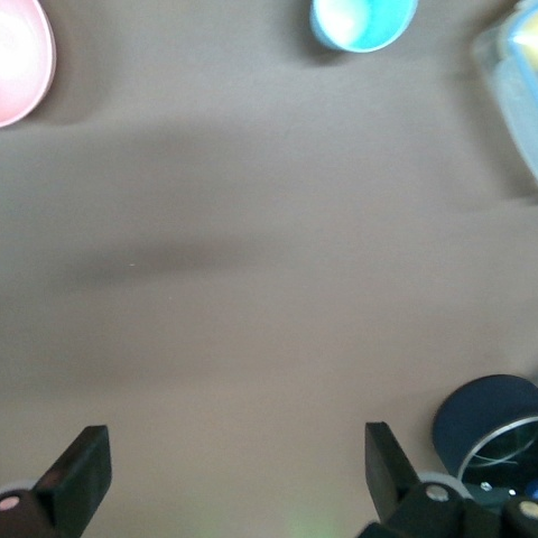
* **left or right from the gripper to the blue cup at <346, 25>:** Right.
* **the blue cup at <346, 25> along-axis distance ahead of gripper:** 26 cm.
